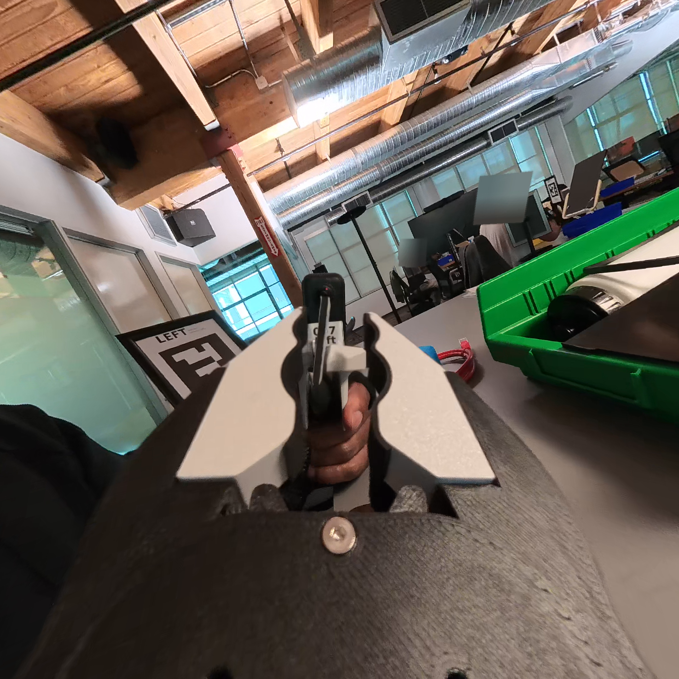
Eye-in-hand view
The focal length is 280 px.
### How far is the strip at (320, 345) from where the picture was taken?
0.16 m from the camera.

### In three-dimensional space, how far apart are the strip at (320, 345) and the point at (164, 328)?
About 0.65 m.

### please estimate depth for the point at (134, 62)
Roughly 2.24 m from the viewpoint.

